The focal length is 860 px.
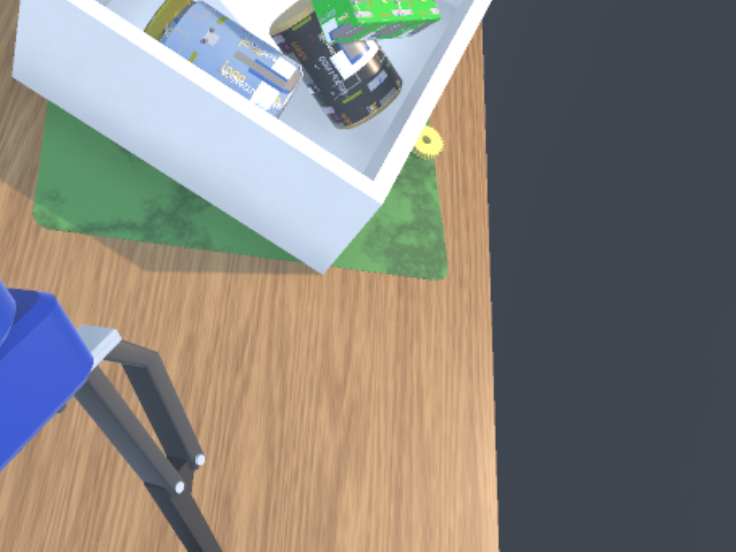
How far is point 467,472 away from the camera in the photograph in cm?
69.7

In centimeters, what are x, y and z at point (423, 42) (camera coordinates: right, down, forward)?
(5.8, -24.3, 89.2)

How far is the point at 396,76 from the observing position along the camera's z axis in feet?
2.475

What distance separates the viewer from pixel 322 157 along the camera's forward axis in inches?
24.42

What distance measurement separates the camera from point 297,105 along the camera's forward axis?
2.578 feet

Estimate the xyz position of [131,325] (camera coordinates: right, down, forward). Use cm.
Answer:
(-17.5, 3.6, 63.4)

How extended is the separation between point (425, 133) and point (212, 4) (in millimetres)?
236

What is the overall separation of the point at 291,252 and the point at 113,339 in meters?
0.395

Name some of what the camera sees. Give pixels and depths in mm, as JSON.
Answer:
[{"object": "gear", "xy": [430, 146], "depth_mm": 824}, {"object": "can", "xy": [336, 68], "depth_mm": 723}]

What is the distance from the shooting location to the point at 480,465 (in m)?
0.705

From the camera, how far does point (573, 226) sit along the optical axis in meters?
1.177

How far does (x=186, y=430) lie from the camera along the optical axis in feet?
1.183

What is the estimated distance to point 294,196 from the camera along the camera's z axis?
0.656m
